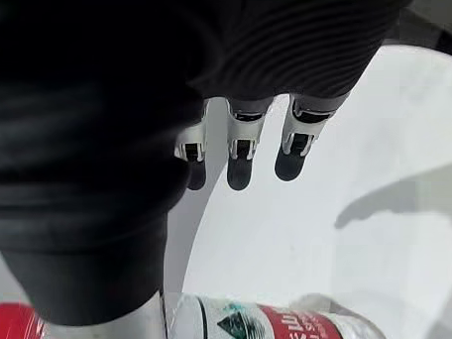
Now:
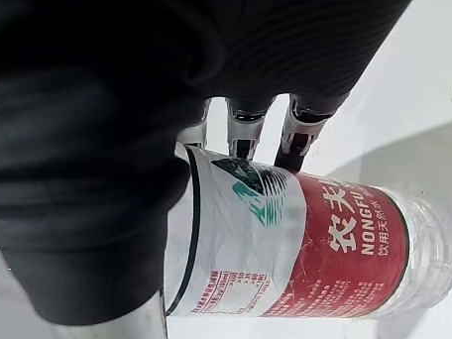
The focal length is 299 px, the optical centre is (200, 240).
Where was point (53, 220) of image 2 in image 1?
on the gripper
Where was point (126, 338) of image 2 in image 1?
on the gripper
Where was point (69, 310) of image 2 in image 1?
on the gripper
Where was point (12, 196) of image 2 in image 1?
on the gripper
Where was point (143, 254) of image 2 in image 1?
on the gripper
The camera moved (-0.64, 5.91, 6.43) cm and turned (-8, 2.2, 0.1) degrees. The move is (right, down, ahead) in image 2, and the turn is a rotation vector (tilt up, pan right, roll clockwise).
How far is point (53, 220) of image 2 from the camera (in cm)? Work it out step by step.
Same point in image 1: it moves with the camera, so can't triangulate
Depth ≈ 4.8 cm
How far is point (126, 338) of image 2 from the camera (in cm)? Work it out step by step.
Same point in image 1: it moves with the camera, so can't triangulate
Depth ≈ 6.2 cm
